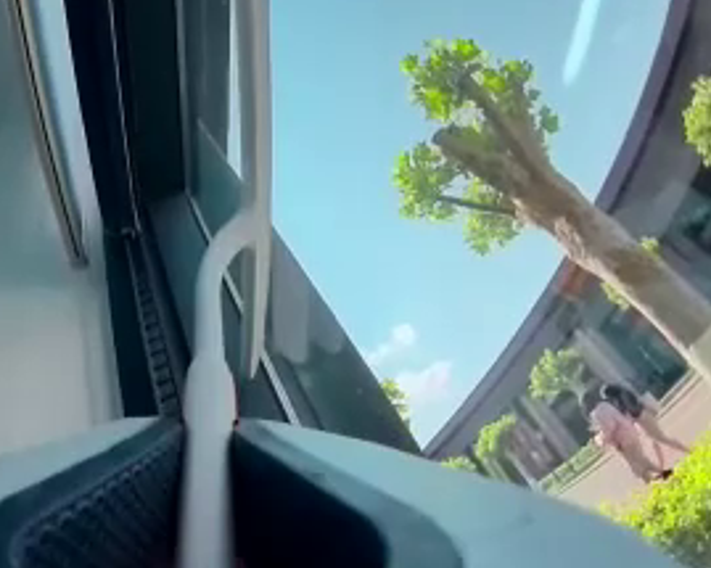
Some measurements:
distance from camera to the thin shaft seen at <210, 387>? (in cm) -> Maybe 11.0 centimetres.
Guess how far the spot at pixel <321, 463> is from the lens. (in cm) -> Around 8.9 centimetres.
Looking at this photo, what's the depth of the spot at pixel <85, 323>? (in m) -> Around 0.339 metres.
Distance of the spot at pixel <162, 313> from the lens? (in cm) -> Approximately 30.1 centimetres.
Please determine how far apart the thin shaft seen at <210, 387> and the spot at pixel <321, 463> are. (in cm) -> I'd say 4.1 centimetres.
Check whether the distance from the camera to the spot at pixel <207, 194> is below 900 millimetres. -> yes
